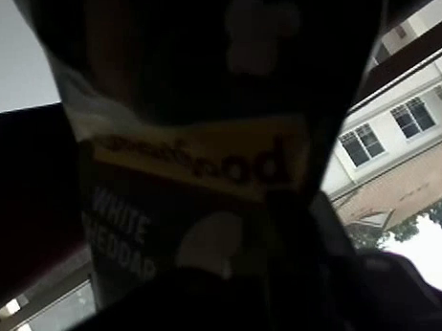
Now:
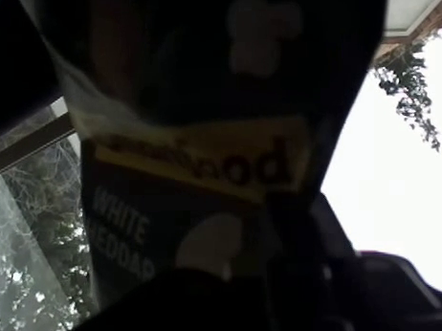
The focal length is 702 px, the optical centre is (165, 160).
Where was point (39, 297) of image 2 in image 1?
out of view
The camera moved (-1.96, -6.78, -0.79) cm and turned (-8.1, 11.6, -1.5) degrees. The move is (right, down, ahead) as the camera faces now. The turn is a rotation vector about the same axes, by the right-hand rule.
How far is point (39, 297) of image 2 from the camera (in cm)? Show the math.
In image 1: out of view, so can't triangulate
Depth by eye ≈ 240.1 cm
